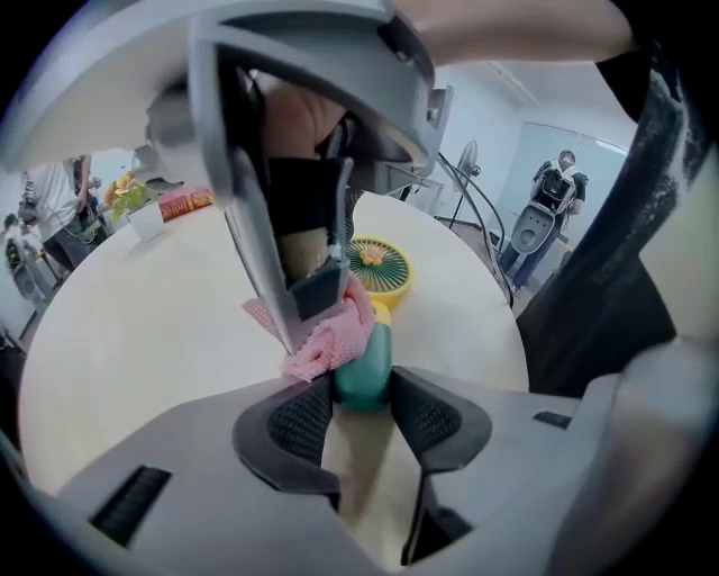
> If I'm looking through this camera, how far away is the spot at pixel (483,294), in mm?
197 millimetres from the camera.
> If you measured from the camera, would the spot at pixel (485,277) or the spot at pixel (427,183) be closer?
The spot at pixel (485,277), by the look of it.
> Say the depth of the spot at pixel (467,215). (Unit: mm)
About 2923 millimetres from the camera.
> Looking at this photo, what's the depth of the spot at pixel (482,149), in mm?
Close to 1982 millimetres.
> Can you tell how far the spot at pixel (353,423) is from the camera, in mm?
89 millimetres.
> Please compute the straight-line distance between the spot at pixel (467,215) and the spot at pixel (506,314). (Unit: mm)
Roughly 3678 millimetres.
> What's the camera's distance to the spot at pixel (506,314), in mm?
It's roughly 174 millimetres from the lens.
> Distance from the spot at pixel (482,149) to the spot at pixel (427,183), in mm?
My estimate is 1710 millimetres.
